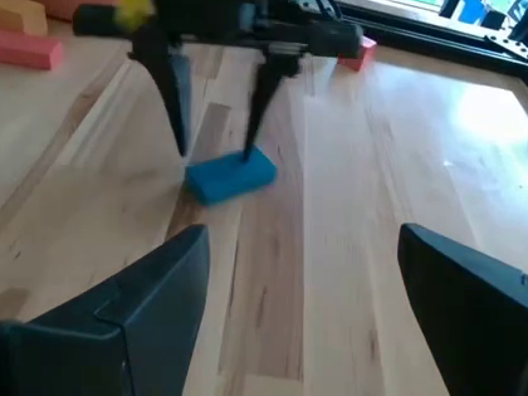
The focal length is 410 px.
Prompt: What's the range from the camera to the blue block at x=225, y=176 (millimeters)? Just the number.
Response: 286

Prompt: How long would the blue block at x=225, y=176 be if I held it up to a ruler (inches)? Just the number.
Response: 2.5

